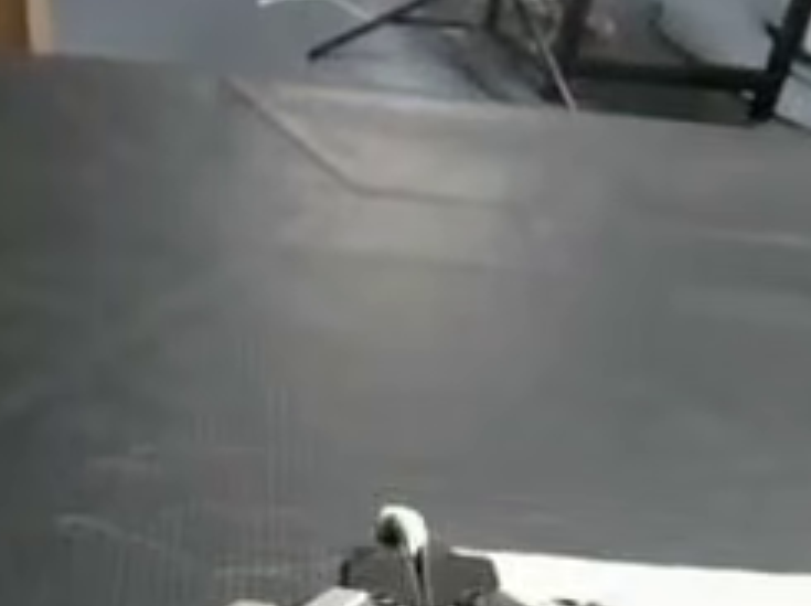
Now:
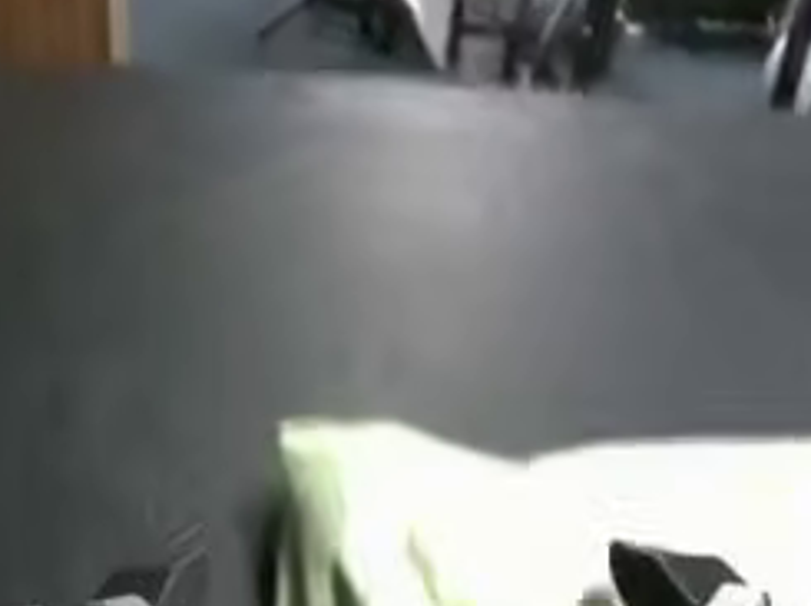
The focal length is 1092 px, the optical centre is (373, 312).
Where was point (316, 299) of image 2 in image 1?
out of view
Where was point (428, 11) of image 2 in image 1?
out of view
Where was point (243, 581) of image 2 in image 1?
out of view
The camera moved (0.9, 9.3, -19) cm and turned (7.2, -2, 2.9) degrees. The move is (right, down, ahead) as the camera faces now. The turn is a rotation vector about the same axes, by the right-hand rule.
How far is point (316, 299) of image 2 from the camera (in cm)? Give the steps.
In image 1: out of view, so can't triangulate
Estimated depth: about 38.4 cm
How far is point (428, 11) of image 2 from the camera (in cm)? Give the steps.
In image 1: out of view, so can't triangulate
Estimated depth: about 332.7 cm
